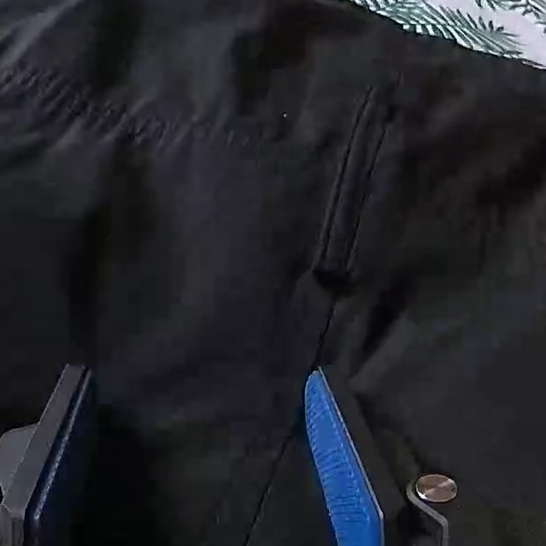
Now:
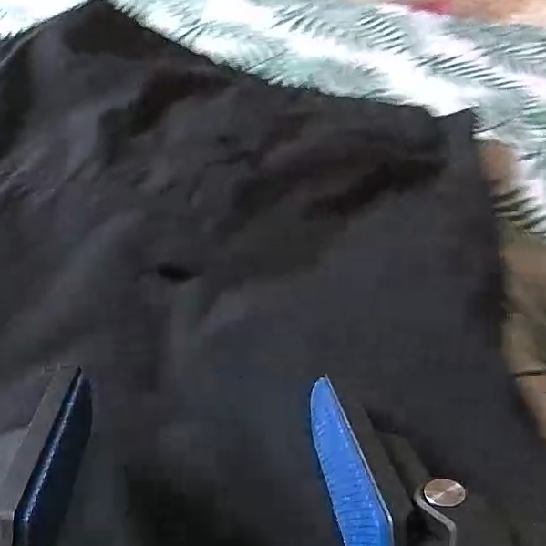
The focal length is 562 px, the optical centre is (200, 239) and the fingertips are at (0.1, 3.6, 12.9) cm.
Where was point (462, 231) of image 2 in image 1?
out of view
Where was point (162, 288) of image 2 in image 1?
[323, 275]
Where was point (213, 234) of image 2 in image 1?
[380, 209]
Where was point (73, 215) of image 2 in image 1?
[204, 172]
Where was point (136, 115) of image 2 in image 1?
[262, 49]
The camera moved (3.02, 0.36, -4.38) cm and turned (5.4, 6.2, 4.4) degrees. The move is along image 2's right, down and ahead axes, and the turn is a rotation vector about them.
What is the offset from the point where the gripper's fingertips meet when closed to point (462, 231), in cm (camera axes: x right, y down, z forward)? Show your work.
Same point in image 1: out of view, so can't triangulate
Estimated depth: about 21.3 cm
Right of the camera: about 10.8 cm
Down from the camera: about -0.3 cm
Offset = (right, down, depth) - fingertips = (10.8, -0.3, 21.3) - (0.1, 3.6, 12.9) = (10.7, -3.9, 8.4) cm
Between the fingers? no
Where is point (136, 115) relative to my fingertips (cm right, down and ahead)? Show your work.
Same point in image 1: (262, 49)
Lens distortion: too large to triangulate
Estimated depth: about 26.3 cm
Right of the camera = (x - centre x) * depth / focal length = (136 - 200) * 26.3 / 562 = -3.0 cm
Down from the camera = (y - centre y) * depth / focal length = (115 - 239) * 26.3 / 562 = -5.8 cm
Offset = (right, down, depth) - fingertips = (-3.0, -5.8, 26.3) - (0.1, 3.6, 12.9) = (-3.1, -9.4, 13.4) cm
Between the fingers? no
